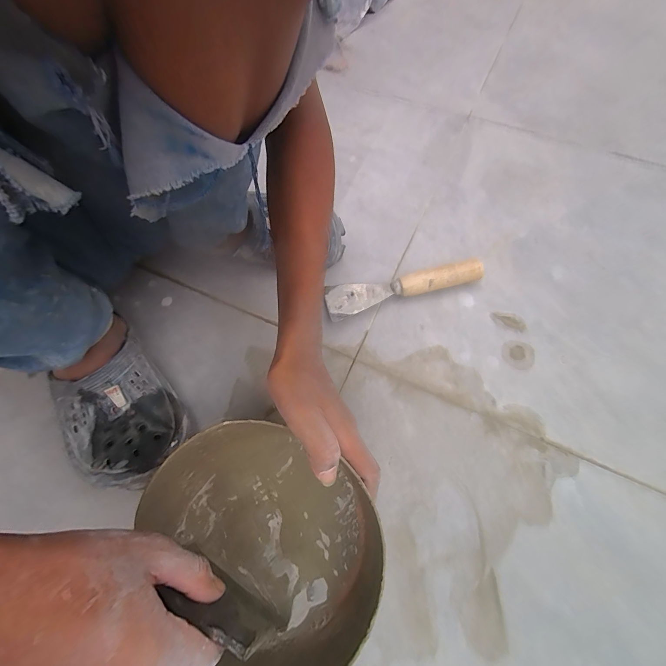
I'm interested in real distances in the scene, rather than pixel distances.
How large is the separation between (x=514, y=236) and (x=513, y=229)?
0.055 ft

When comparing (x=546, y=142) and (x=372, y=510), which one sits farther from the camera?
(x=546, y=142)

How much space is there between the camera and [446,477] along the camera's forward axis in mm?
339

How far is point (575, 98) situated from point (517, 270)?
24.67 inches

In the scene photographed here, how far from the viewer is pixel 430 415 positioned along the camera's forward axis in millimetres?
367

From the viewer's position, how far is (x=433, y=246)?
19.17 inches

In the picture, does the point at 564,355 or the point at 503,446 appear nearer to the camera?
the point at 503,446

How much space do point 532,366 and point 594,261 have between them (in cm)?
23.2

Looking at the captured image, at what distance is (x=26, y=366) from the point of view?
0.858ft

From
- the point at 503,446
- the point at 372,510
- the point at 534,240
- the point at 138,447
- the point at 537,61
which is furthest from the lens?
the point at 537,61

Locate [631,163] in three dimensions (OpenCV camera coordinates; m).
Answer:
(0.593, -0.336, 0.616)

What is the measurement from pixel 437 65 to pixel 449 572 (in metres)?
0.946

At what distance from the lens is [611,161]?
2.043 ft

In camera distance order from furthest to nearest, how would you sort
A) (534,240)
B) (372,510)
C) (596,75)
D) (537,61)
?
(596,75) → (537,61) → (534,240) → (372,510)

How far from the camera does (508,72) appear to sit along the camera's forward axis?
2.344 ft

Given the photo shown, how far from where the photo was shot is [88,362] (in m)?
0.331

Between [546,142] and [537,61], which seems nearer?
[546,142]

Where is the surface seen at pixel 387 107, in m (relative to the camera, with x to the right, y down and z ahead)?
(0.113, -0.469, 0.645)

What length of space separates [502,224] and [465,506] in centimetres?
42.5

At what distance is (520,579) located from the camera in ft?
0.973

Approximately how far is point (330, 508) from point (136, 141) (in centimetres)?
29.8

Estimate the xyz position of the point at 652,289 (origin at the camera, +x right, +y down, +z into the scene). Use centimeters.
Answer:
(46.9, -6.4, 45.6)

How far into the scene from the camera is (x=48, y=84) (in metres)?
0.121
